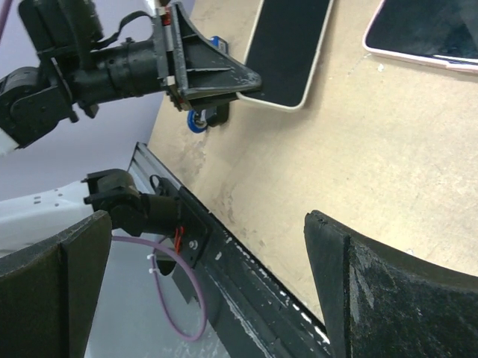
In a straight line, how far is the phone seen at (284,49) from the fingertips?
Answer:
30.4 centimeters in a straight line.
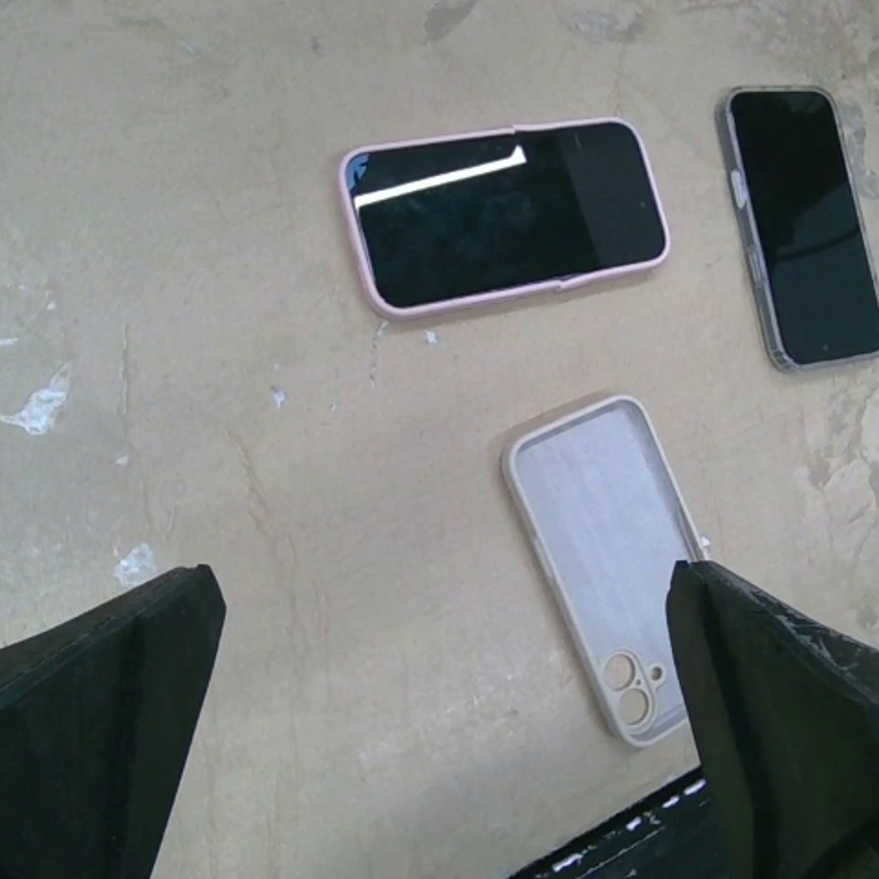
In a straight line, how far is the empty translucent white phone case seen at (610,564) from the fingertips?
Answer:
22.7 centimeters in a straight line.
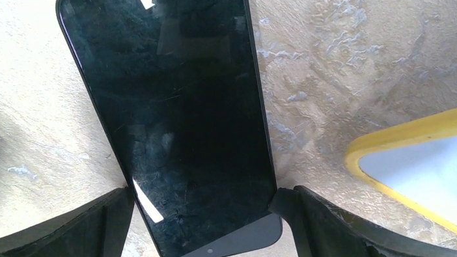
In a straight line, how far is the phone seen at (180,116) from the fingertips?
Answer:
4.5 centimeters in a straight line.
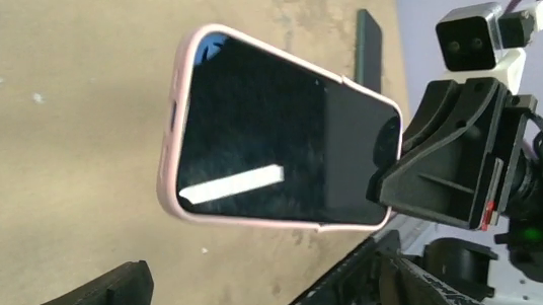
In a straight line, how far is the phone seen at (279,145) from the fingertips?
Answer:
6.1 centimeters in a straight line.
